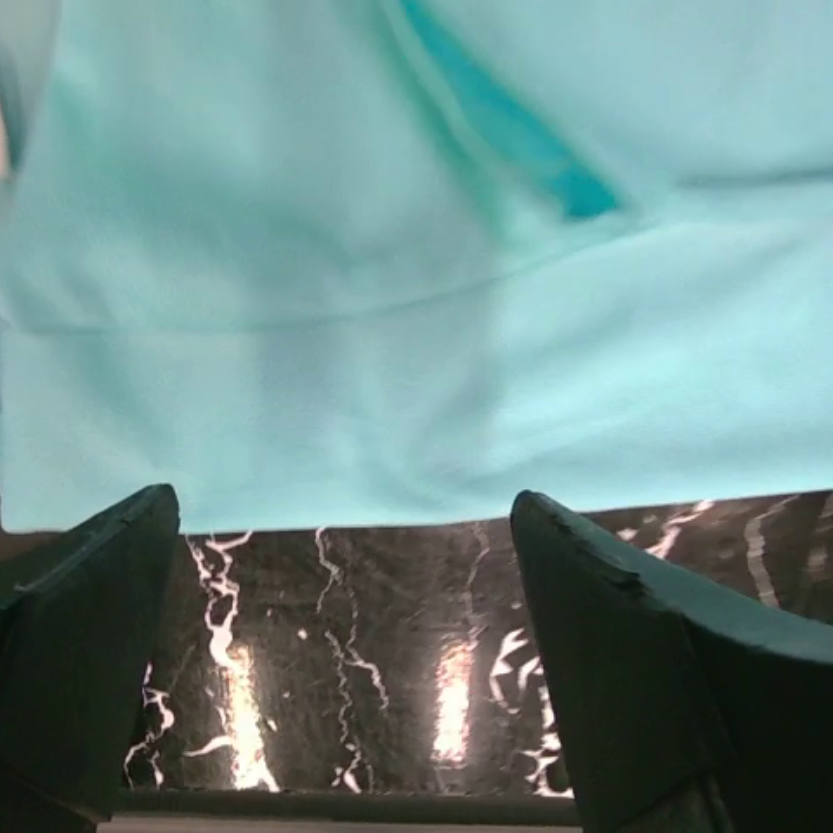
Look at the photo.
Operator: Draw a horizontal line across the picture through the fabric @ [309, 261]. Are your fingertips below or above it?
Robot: below
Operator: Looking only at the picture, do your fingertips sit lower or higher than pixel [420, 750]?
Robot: higher
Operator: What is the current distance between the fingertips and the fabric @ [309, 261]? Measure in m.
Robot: 0.085 m
